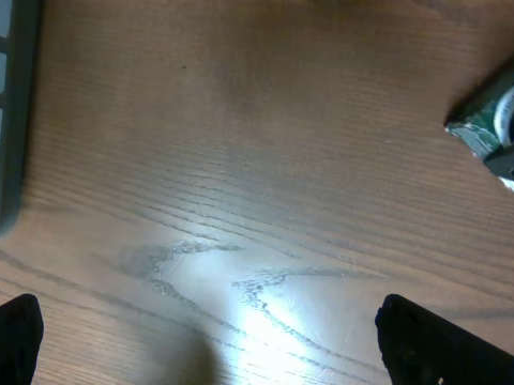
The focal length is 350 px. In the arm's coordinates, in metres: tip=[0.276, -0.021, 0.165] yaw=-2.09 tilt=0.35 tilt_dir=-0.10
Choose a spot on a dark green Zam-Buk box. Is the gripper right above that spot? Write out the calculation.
Dark green Zam-Buk box: at (497, 122)
Going straight down, the gripper lands at: (238, 204)
Gap right in the image ≈ 0.156 m
Gap up in the image ≈ 0.062 m
Image right, in the arm's axes = (cos(yaw), sin(yaw)) = (cos(-2.09), sin(-2.09)) = (-0.496, -0.868)
Image up, in the arm's axes = (-sin(yaw), cos(yaw)) = (0.868, -0.496)
Move = gap right × image right + gap up × image up = 0.156 × (-0.496, -0.868) + 0.062 × (0.868, -0.496) = (-0.024, -0.166) m
Goal = tip + move = (0.276, -0.021) + (-0.024, -0.166) = (0.252, -0.187) m
Distance to move = √((-0.024)² + (-0.166)²) = 0.168 m
Lined up (within 0.02 m)? 0.168 ≥ 0.02, so no
